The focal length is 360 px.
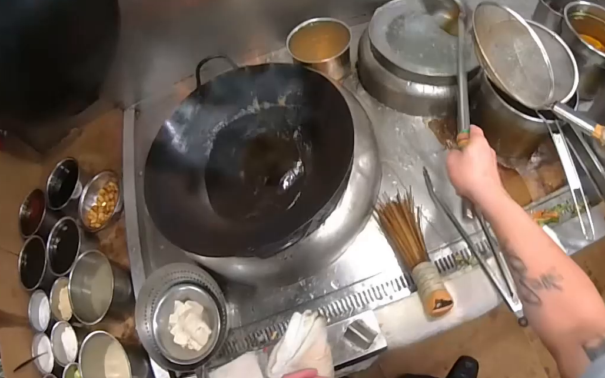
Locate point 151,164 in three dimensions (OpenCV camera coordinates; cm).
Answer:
(-32.3, -5.5, 71.8)

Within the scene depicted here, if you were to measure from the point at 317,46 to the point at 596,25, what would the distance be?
0.759 m

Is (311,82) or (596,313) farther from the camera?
(311,82)

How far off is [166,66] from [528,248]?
1030mm

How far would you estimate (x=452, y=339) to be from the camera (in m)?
1.175

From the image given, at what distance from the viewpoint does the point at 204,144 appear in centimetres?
81.0

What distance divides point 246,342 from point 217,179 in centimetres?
36.0

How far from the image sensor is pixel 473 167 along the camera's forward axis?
0.455 m

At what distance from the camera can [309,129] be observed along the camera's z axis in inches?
29.38

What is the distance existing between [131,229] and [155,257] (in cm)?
10.1

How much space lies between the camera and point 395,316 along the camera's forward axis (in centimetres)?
64.1

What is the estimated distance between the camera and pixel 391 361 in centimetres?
127.0

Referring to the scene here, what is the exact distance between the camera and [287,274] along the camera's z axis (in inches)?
30.77

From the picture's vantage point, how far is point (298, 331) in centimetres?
60.8

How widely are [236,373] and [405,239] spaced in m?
0.447

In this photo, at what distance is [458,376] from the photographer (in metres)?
1.156

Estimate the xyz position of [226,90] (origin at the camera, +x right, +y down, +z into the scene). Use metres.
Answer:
(-0.180, -0.224, 0.798)

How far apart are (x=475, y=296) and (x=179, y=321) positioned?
628mm

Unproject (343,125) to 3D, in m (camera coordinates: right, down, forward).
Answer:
(0.073, -0.119, 0.667)
